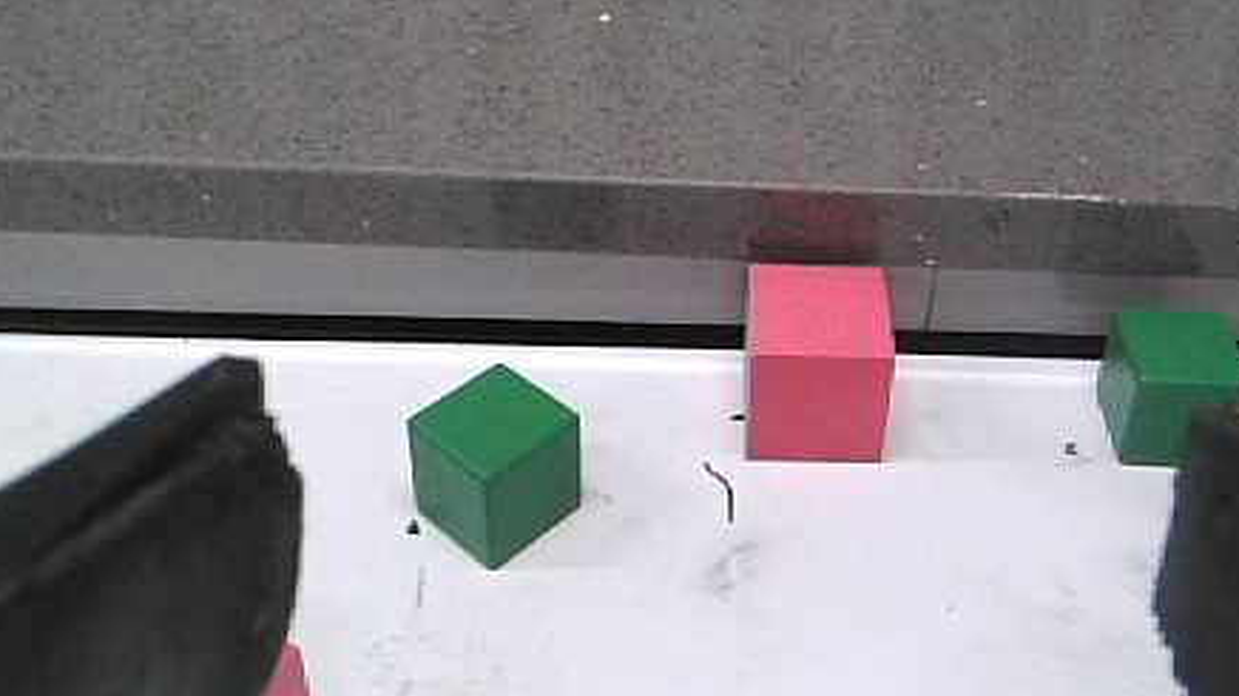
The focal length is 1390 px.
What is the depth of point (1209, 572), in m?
0.10
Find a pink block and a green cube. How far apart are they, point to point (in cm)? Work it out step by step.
Pink block: pixel (819, 319), depth: about 58.0 cm
Green cube: pixel (495, 447), depth: about 52.7 cm
Difference in the image plane: about 13.1 cm
Depth difference = 58.0 - 52.7 = 5.3 cm
Total distance = sqrt(difference in the image plane^2 + depth difference^2) = sqrt(13.1^2 + 5.3^2) = 14.1 cm
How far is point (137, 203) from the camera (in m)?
0.60
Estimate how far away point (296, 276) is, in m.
0.64
